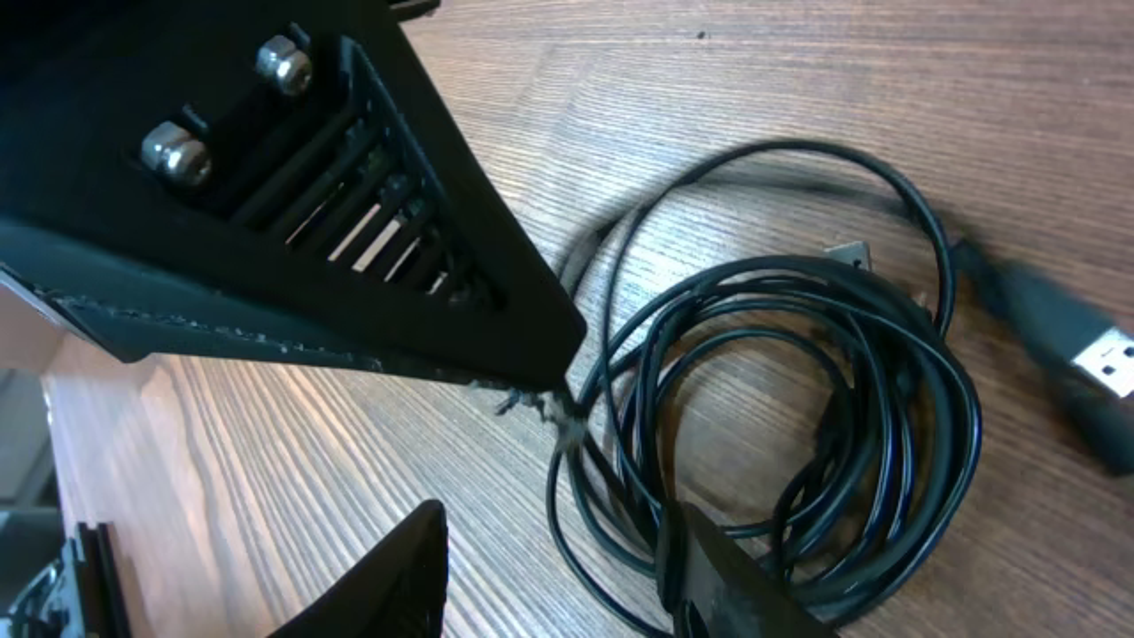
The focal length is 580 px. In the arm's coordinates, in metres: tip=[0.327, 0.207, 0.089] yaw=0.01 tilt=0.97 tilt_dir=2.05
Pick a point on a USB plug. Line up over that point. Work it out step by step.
USB plug: pixel (1062, 346)
Where the gripper would land: (749, 541)
Error right in the image ≈ 0.085 m
Error up in the image ≈ 0.044 m
Image right, in the arm's axes = (cos(yaw), sin(yaw)) = (cos(0.01), sin(0.01)) = (1.000, 0.010)
Image up, in the arm's axes = (-sin(yaw), cos(yaw)) = (-0.010, 1.000)
Move = error right · image right + error up · image up = 0.085 · (1.000, 0.010) + 0.044 · (-0.010, 1.000) = (0.085, 0.045) m
Target = tip + move = (0.327, 0.207) + (0.085, 0.045) = (0.412, 0.252) m
Distance to move = √(0.085² + 0.045²) = 0.096 m
Lined up already (within 0.02 m)? 0.096 ≥ 0.02, so no
